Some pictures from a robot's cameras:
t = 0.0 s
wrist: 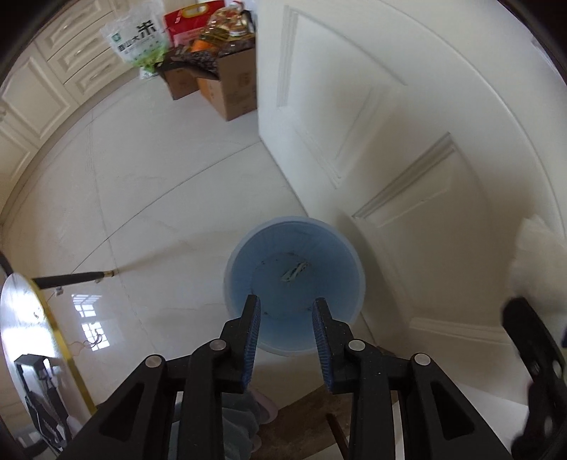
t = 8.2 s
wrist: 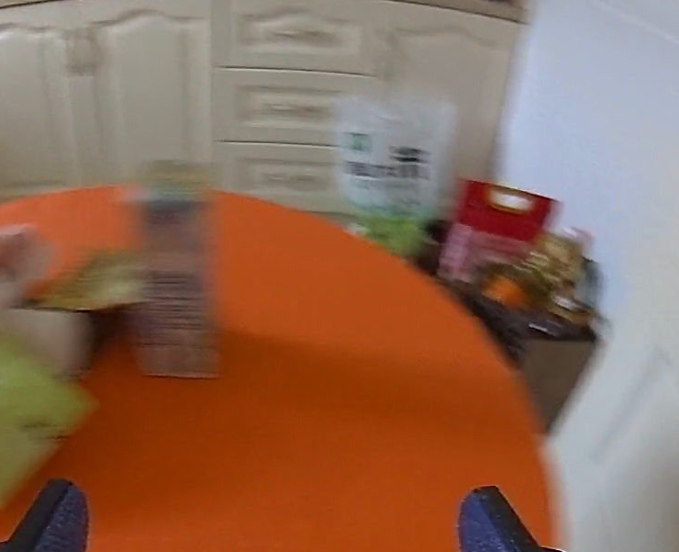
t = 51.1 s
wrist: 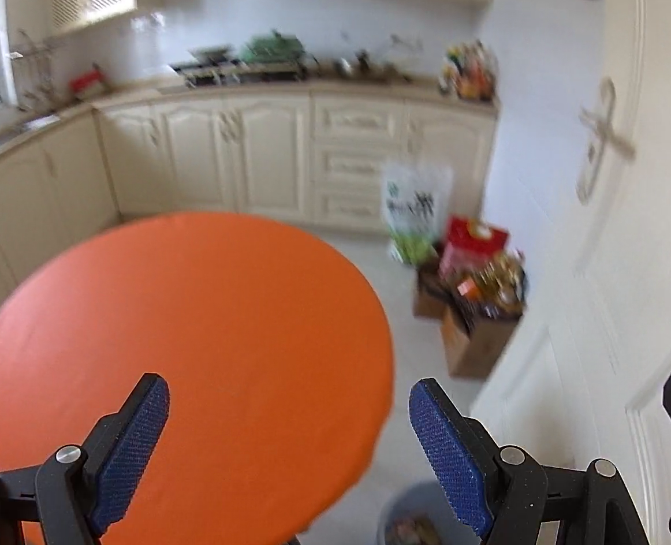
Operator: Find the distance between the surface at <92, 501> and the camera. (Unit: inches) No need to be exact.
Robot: Around 2 inches.
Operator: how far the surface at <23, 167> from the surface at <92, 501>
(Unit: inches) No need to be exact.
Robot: Looks like 81 inches.
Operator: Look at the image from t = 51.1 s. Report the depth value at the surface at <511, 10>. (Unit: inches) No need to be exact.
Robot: The surface at <511, 10> sits about 46 inches away.
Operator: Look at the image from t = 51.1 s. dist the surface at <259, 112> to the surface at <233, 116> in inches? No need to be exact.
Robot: 6 inches
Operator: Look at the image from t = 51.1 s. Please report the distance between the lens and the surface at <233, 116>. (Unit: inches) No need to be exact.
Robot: I'd say 67 inches.
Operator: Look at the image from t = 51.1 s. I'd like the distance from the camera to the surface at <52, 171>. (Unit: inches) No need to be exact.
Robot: The depth is 60 inches.
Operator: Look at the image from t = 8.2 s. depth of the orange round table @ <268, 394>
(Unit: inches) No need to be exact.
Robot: It's roughly 15 inches from the lens.
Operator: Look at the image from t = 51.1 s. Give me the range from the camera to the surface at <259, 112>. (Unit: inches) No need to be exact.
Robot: The camera is 66 inches from the surface at <259, 112>.
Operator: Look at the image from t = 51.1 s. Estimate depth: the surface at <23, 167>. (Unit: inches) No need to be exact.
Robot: Depth: 53 inches.
